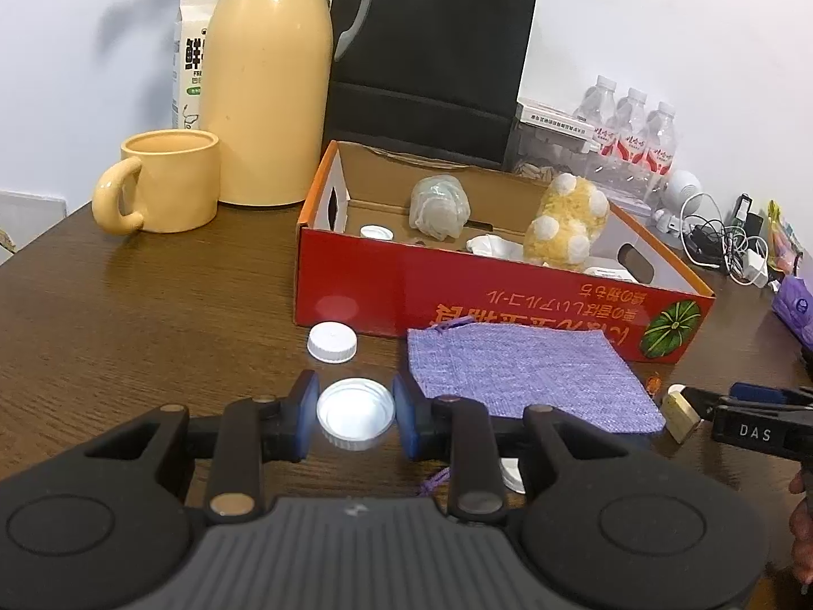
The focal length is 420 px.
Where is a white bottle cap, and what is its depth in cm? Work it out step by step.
Location: (330, 342)
Edges: (307, 342), (356, 342)
Size in pixels = 356 − 307 = 49 px
Real size ≈ 2.9 cm
Distance from the camera = focal length × real size / size in pixels = 420 × 2.9 / 49 = 24.9 cm
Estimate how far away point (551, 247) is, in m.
0.29
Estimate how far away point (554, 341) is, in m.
0.24
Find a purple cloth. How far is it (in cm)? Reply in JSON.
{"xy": [509, 367], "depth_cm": 21.6}
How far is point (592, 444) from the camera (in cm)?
7.7
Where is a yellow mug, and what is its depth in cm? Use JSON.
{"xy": [166, 173], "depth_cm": 32.3}
